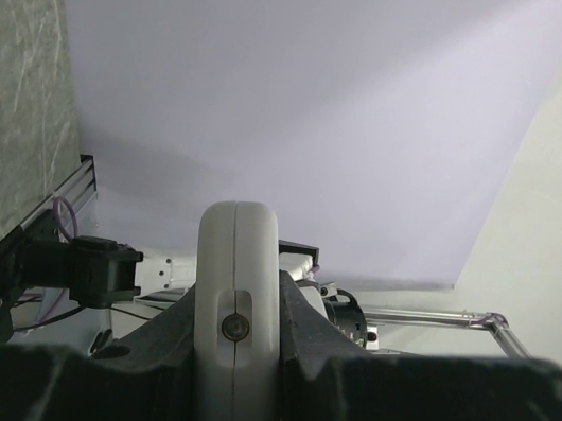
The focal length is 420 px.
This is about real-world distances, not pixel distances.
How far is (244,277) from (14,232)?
54.9 cm

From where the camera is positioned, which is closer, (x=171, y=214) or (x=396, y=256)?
(x=171, y=214)

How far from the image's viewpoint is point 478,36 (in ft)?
2.48

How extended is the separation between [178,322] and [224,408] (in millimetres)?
22

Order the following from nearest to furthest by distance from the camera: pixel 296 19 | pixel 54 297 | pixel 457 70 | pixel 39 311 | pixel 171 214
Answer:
pixel 39 311 < pixel 54 297 < pixel 296 19 < pixel 457 70 < pixel 171 214

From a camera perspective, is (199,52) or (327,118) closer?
(199,52)

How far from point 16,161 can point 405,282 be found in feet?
2.82

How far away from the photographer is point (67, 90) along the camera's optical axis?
0.66 metres

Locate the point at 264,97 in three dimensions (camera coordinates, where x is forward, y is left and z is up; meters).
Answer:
(0.763, 0.030, 0.206)

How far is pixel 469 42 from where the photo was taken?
759mm

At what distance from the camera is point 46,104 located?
0.59 metres

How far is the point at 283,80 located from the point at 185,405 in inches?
28.61

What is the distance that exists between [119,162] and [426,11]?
24.27 inches

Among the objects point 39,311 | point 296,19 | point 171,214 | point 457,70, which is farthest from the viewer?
point 171,214

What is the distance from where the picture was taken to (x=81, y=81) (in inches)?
27.84

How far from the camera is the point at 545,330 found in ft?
3.88

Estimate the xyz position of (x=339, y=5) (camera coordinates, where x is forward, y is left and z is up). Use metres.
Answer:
(0.703, -0.098, 0.340)

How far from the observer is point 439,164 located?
87.6 centimetres

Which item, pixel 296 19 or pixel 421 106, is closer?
pixel 296 19

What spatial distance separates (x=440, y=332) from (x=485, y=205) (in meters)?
0.34

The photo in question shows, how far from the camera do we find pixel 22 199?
0.54m

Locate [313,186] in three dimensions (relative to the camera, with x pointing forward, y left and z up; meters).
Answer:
(0.867, -0.067, 0.050)

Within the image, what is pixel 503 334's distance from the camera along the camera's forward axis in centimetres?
95.5
